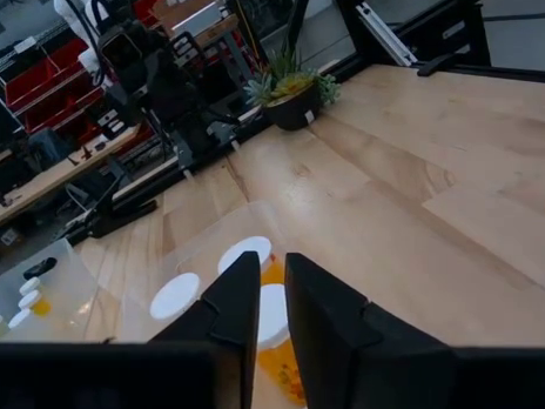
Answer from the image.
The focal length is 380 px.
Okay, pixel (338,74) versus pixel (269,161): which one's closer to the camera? pixel (269,161)
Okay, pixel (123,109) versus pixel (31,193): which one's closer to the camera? pixel (123,109)
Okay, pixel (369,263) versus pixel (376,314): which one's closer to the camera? pixel (376,314)
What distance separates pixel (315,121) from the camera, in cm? 63.8
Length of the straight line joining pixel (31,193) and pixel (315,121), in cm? 219.7
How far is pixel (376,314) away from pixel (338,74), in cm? 71.9
